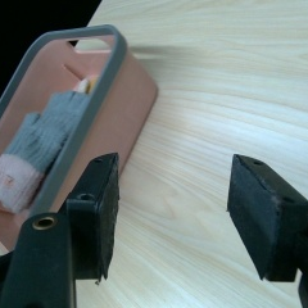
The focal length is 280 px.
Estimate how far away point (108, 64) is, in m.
0.264
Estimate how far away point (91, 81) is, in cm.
37.7
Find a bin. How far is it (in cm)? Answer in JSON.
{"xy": [128, 103], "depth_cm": 30.2}
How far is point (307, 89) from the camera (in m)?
0.237
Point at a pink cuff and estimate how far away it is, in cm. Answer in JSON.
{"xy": [14, 180], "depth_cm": 30.1}
